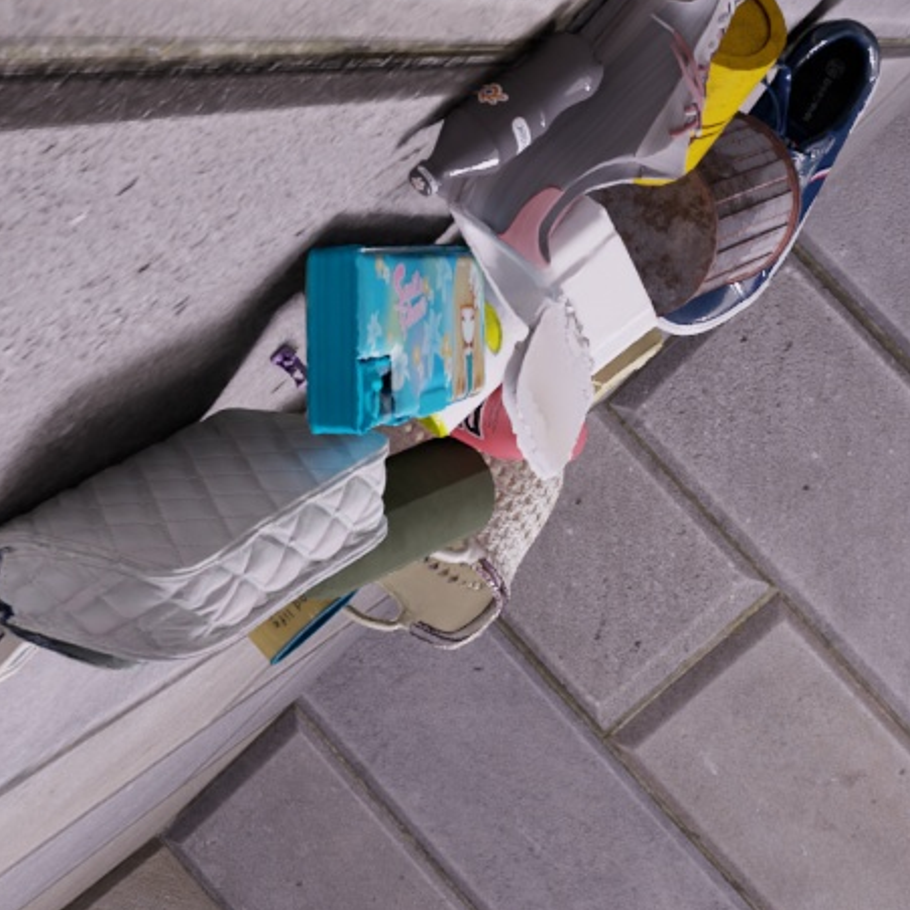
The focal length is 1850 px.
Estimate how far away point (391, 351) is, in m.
0.98
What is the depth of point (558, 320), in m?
0.97
